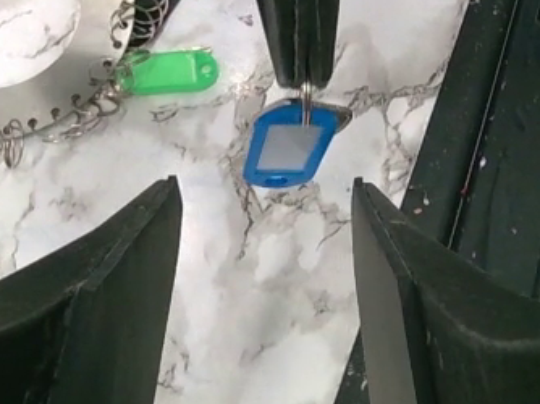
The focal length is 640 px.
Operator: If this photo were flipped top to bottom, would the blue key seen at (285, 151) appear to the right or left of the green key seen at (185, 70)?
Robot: Right
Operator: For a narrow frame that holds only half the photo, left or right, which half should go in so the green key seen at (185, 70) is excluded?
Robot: Right
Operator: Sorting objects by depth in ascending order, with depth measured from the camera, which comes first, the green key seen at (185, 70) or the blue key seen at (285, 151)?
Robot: The blue key
